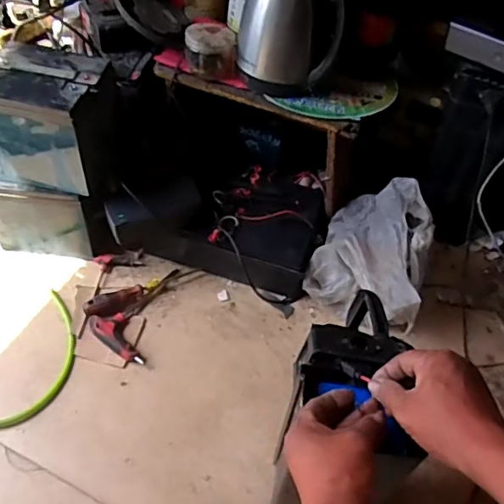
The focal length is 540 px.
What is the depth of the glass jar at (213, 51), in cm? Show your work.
Edge pixels: (210, 21), (210, 80)
Real size across the line of sight: about 10.2 cm
Apparent size = 80 - 21 = 59 px
Depth = focal length * real size / apparent size = 540 * 10.2 / 59 = 93.4 cm
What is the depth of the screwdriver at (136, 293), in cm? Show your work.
Edge pixels: (84, 305), (176, 275)
Real size across the line of sight: about 17.3 cm
Apparent size = sqrt((176 - 84)^2 + (305 - 275)^2) = 97 px
Depth = focal length * real size / apparent size = 540 * 17.3 / 97 = 96.3 cm
